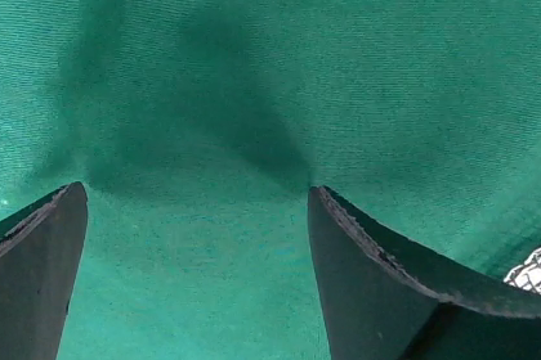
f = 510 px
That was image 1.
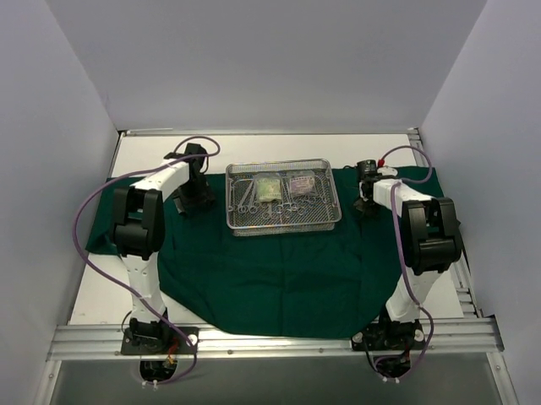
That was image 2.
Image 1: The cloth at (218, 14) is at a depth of 12 cm.
